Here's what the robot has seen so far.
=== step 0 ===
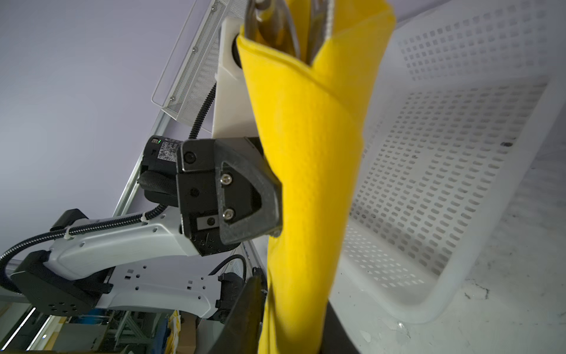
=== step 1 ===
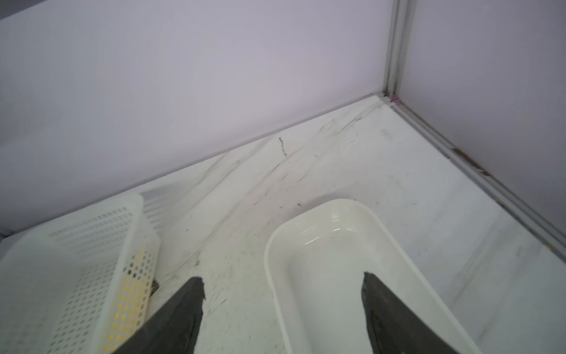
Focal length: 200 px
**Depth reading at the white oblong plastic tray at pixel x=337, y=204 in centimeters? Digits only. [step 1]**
29.0

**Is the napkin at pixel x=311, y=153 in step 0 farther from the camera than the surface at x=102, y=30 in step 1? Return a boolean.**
false

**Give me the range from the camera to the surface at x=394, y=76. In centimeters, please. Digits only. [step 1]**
50.8

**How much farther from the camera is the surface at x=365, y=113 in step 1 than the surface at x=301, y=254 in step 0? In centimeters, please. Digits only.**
43.1

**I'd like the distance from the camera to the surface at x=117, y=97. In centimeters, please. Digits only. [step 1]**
42.1

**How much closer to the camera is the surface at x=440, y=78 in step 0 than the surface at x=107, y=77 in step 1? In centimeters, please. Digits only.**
6.0

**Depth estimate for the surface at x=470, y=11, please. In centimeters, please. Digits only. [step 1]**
31.2

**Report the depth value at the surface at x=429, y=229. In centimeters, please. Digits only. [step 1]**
29.9

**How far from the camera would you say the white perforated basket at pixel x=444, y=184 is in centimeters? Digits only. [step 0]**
28.8

